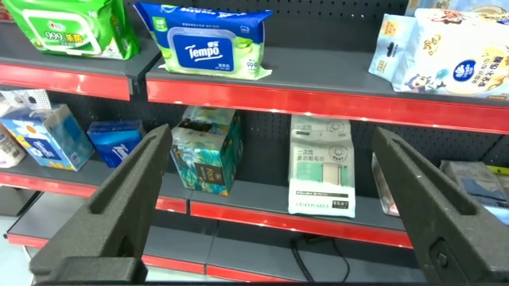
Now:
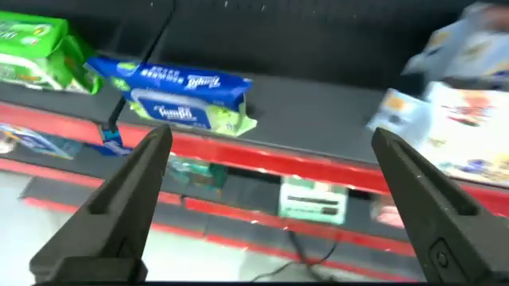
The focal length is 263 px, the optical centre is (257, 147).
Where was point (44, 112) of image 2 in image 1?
[79, 70]
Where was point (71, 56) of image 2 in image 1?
[116, 17]
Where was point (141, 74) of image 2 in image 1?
[181, 10]
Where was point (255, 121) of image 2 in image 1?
[271, 71]
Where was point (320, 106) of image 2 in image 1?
[325, 63]
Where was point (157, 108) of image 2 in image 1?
[188, 49]
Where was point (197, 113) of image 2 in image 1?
[224, 48]
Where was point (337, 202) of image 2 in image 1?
[346, 195]
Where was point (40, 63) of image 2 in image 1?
[90, 18]
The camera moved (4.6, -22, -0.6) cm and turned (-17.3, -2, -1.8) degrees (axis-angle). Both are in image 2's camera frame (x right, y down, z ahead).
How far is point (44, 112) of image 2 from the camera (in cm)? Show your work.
Same point in image 1: (79, 70)
Lens distortion: small
With the camera's turn undone = (79, 70) rotated by (17.3, 2, 1.8) degrees = (70, -31)
Parallax in y = -31 - 112 = -143 px
Pixels from centre = -31 - 147 = -178 px
Depth = (focal length * move down - pixels from centre * move ahead) / parallax = (263 * (-22) - (-178) * (-0.6)) / (-143) = (-5786 - 106.8) / (-143) = -5892.8 / (-143) = 41.2 cm
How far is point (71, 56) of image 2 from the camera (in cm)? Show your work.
Same point in image 1: (116, 17)
Lens distortion: small
With the camera's turn undone = (116, 17) rotated by (17.3, 2, 1.8) degrees = (102, -105)
Parallax in y = -105 - 56 = -161 px
Pixels from centre = -105 - 147 = -252 px
Depth = (focal length * move down - pixels from centre * move ahead) / parallax = (263 * (-22) - (-252) * (-0.6)) / (-161) = (-5786 - 151.2) / (-161) = -5937.2 / (-161) = 36.9 cm
